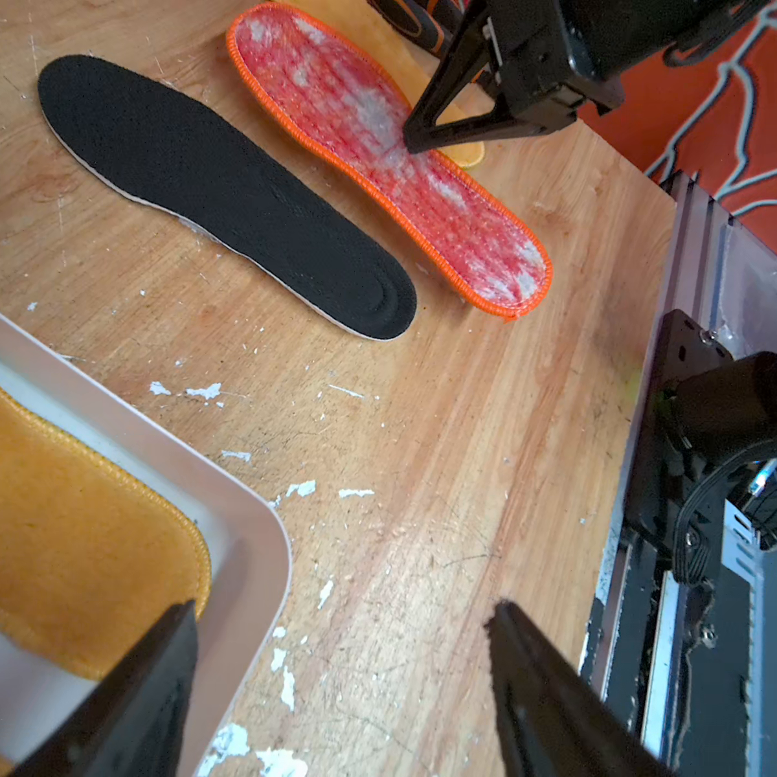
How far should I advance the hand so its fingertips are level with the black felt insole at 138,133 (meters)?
0.209 meters

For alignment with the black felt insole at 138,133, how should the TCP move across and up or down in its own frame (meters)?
0.110 meters left and 0.092 meters up

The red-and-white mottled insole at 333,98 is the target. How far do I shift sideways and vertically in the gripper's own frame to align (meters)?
0.003 meters left and 0.112 meters up

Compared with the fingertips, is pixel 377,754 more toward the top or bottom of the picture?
bottom

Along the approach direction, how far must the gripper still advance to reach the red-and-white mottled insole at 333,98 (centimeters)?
28.0 centimeters

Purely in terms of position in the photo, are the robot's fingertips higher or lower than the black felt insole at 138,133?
lower

